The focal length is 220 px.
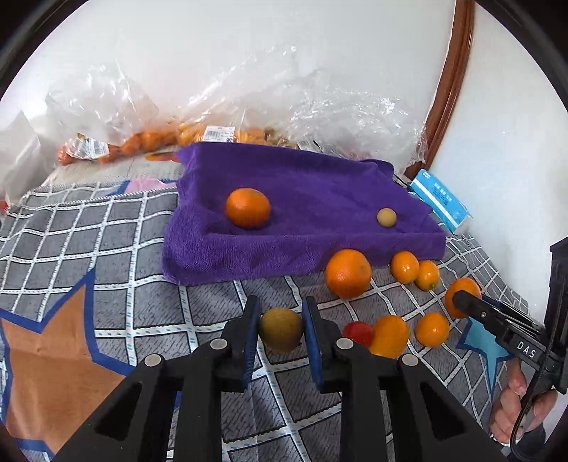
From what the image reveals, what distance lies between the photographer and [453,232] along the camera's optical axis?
0.345m

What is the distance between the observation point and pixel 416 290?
20.6 centimetres

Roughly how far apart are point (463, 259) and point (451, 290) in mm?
154

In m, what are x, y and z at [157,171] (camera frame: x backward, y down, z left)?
(-0.252, -0.103, 0.168)

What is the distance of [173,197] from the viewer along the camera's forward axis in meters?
0.210

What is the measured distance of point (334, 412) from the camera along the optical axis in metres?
0.101

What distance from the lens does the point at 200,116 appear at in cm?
31.4

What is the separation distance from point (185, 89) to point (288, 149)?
0.258 metres

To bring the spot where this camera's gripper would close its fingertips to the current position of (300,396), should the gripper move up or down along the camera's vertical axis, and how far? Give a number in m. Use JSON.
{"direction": "down", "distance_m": 0.053}

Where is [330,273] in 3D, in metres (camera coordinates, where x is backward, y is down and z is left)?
(-0.170, 0.021, -0.040)

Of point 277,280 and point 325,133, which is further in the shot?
point 325,133

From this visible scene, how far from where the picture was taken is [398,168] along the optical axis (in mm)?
497

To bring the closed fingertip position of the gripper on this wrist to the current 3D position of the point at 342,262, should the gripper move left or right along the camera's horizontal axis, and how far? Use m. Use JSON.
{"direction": "right", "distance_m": 0.049}

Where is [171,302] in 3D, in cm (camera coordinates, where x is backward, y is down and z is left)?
(-13.1, 3.7, 7.3)

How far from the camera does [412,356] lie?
64 mm

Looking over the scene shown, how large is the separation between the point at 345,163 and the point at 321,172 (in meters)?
0.055

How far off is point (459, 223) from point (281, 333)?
1.434 feet

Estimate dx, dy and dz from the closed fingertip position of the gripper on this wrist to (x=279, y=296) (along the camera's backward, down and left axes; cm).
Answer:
(-3.1, 0.2, 0.0)

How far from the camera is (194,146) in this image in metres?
0.252

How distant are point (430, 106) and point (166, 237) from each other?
2.681 feet

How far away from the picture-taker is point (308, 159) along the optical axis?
336mm

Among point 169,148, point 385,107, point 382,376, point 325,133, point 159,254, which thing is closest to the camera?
point 382,376

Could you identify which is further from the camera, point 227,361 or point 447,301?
point 447,301

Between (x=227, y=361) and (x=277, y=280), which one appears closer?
(x=227, y=361)

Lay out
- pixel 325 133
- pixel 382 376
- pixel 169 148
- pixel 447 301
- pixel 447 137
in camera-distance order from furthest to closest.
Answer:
pixel 447 137 → pixel 325 133 → pixel 169 148 → pixel 447 301 → pixel 382 376

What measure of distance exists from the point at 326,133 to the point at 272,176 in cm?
15.1

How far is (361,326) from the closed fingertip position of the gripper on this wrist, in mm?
60
